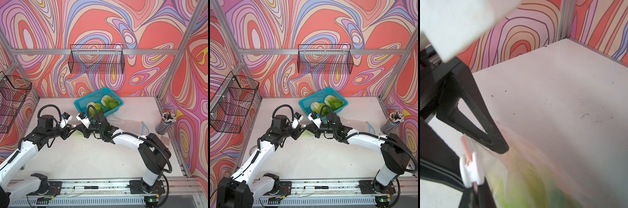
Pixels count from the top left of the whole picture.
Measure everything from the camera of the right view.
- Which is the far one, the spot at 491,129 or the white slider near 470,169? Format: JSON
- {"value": "spot at 491,129"}
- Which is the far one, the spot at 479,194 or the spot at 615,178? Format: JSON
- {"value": "spot at 615,178"}
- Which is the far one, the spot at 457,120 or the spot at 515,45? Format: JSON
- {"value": "spot at 515,45"}
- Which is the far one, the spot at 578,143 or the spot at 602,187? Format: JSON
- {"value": "spot at 578,143"}
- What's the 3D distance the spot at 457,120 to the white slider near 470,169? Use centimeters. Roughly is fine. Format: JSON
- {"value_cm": 8}
